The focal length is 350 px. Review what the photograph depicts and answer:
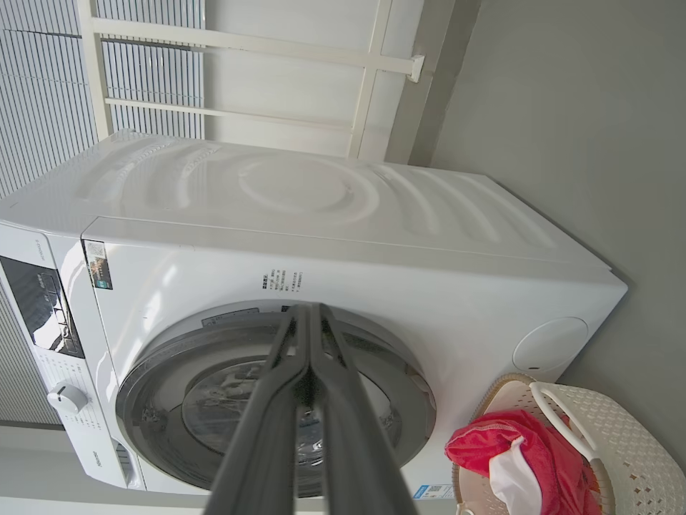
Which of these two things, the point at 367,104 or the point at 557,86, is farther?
the point at 367,104

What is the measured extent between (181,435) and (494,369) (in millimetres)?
495

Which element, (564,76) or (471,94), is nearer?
(564,76)

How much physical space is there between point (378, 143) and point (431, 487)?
1.002 meters

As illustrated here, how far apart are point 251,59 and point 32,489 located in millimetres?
2366

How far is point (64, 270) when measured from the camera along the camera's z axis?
1.244ft

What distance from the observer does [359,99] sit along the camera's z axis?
1.084 metres

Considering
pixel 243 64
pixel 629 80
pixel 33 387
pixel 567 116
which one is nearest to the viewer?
pixel 629 80

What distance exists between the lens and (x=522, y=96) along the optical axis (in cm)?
73.4

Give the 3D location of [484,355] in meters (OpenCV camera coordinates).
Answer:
(0.192, 0.135, 0.512)

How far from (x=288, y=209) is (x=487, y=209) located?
346mm

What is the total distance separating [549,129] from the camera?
65.6cm

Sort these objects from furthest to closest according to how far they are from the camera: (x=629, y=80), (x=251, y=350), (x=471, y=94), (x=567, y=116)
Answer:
1. (x=471, y=94)
2. (x=567, y=116)
3. (x=629, y=80)
4. (x=251, y=350)

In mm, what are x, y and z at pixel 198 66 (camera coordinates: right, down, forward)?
(-450, -596, 1041)

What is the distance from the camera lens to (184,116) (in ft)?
3.654

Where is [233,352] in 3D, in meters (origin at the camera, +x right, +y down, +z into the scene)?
(-0.139, 0.122, 0.434)

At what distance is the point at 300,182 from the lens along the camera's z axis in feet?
1.939

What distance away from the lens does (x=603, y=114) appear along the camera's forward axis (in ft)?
1.799

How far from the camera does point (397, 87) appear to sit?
1.155 meters

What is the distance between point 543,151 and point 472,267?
35.5 cm

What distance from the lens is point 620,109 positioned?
0.521m

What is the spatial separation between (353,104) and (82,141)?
3.102 ft

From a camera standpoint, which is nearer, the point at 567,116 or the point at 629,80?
the point at 629,80
